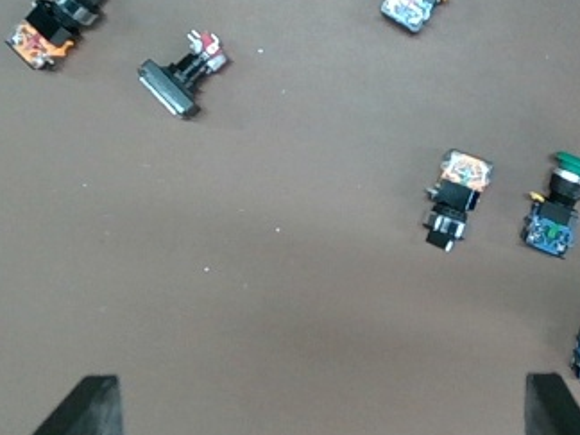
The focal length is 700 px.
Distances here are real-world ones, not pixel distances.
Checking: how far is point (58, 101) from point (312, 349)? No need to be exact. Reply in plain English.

Estimated: 29 cm.

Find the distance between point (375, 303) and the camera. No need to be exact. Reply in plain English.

57 cm from the camera.

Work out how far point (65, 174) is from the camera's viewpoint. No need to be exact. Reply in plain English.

59 cm or so.

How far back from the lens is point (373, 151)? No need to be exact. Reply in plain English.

Its depth is about 55 cm.

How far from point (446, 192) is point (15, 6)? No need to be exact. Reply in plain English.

~38 cm

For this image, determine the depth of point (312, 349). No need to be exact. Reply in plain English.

58 cm.

